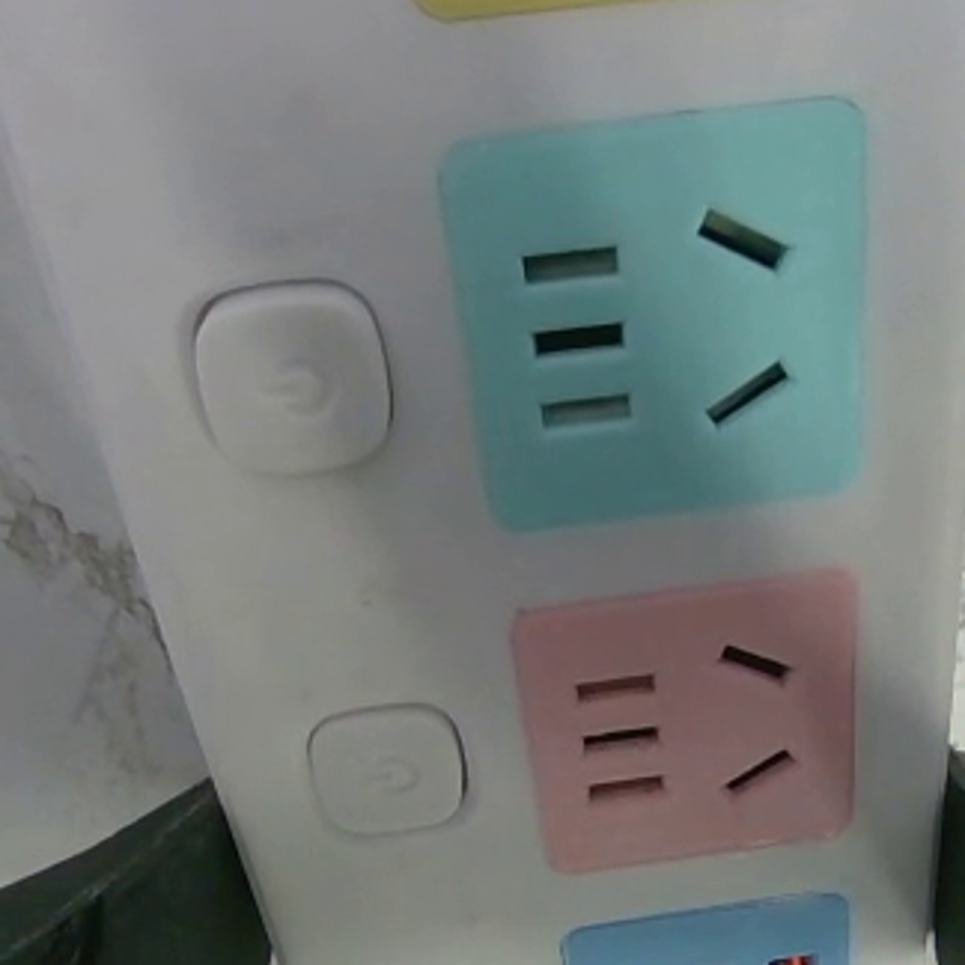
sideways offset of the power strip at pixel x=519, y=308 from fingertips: 0.2 inches left.
